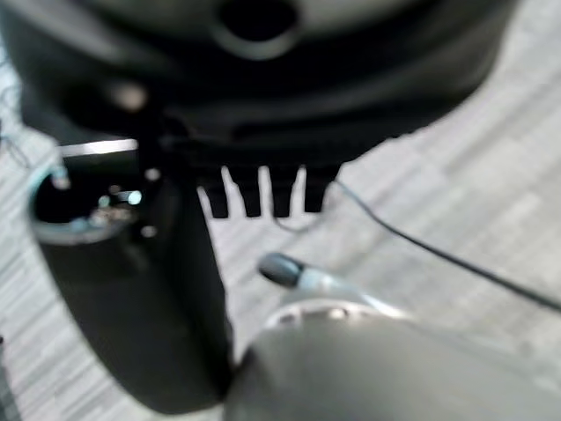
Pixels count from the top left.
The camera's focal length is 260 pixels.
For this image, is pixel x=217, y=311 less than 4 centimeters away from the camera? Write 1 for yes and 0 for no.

0

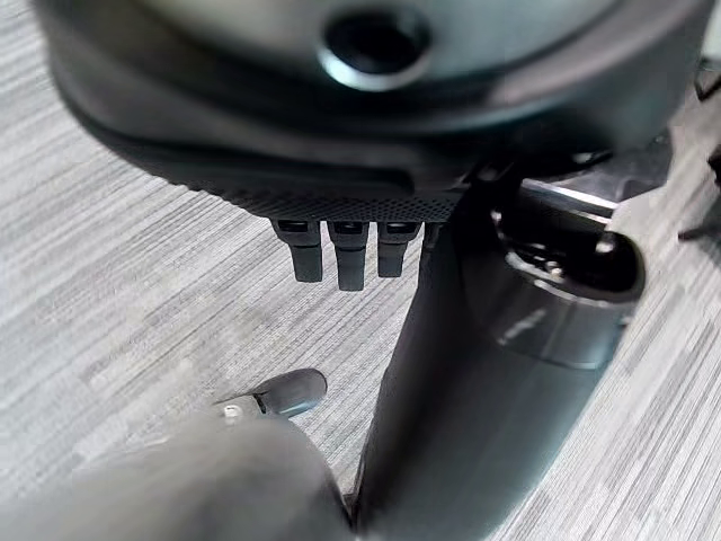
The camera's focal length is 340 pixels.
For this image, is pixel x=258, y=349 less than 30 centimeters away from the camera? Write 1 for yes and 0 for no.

0

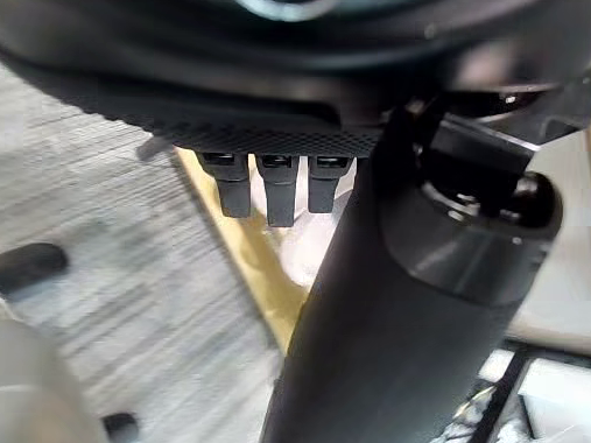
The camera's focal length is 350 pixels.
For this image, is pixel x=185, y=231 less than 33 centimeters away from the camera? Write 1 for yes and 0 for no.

0

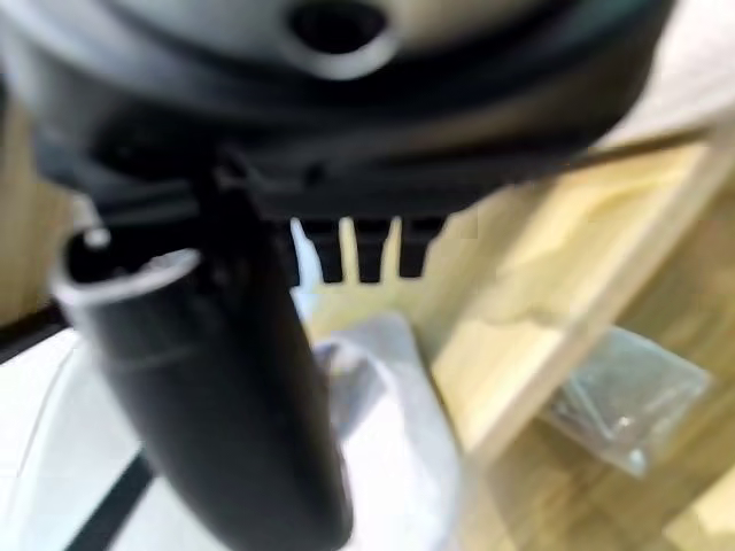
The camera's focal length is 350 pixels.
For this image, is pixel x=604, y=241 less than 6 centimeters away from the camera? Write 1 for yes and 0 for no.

0

